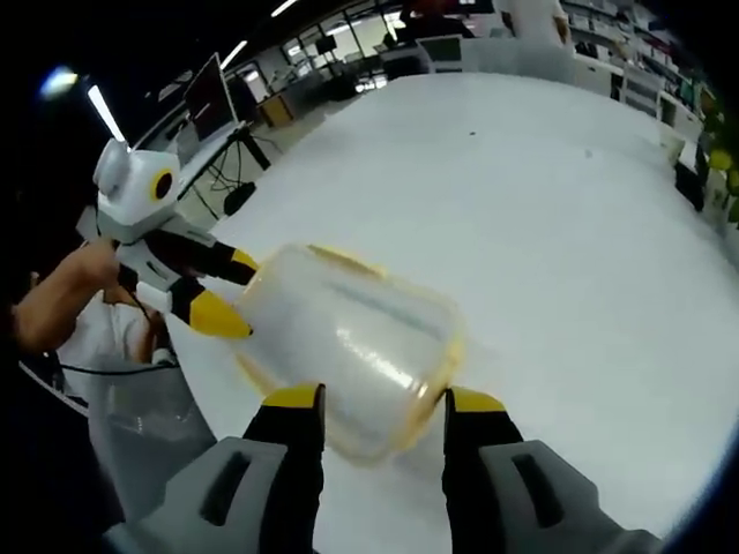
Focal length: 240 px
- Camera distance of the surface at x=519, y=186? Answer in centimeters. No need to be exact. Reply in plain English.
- Measured from the camera, the surface at x=519, y=186 is 25 centimeters away.
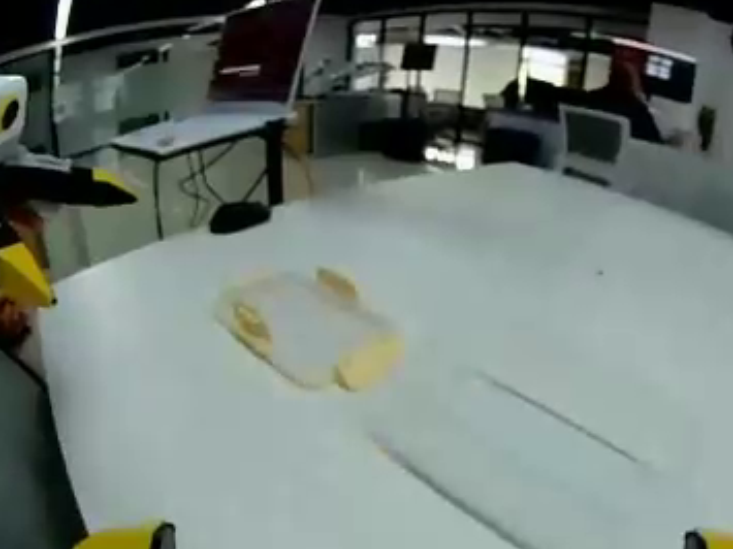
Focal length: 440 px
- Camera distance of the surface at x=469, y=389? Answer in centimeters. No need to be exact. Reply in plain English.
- Measured from the camera, the surface at x=469, y=389 is 31 centimeters away.
